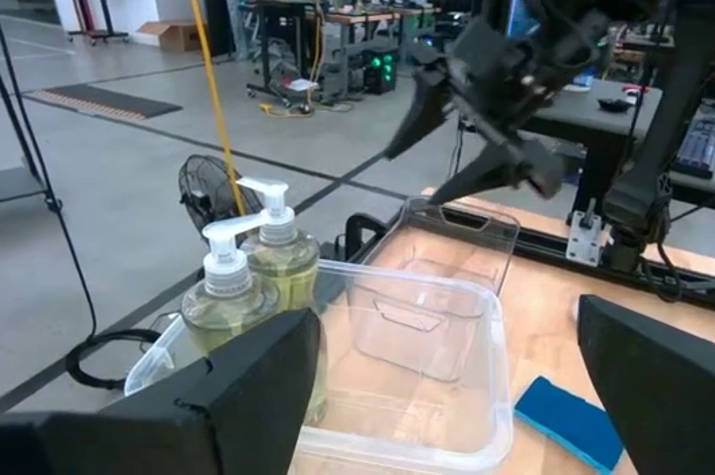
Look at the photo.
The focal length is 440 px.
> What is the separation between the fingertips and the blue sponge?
41.1 centimeters
